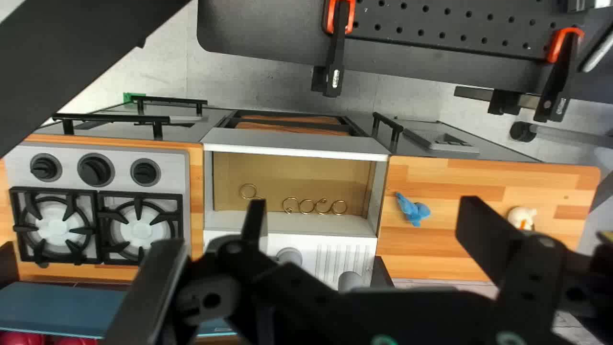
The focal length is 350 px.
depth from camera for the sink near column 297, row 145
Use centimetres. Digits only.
66.0
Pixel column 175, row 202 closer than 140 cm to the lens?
Yes
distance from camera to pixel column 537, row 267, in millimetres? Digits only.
96
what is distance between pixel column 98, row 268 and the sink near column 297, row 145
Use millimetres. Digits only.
420
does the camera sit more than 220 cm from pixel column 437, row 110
No
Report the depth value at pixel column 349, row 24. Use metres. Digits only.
0.396
